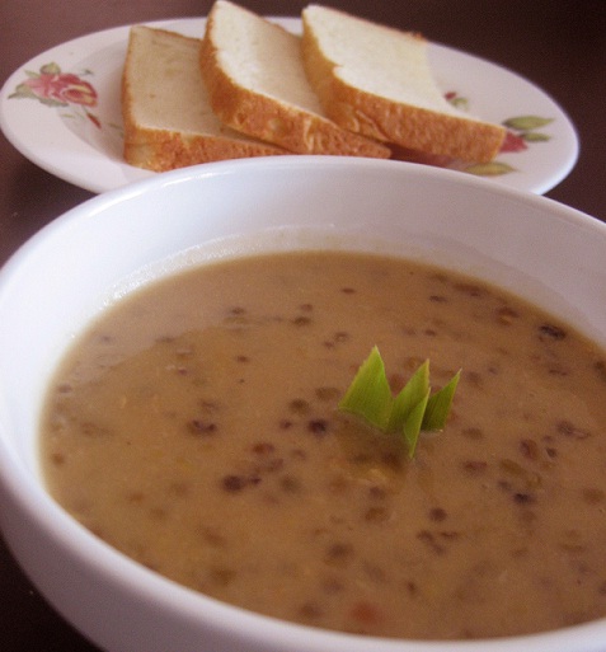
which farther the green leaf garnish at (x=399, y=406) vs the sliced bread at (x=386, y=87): the sliced bread
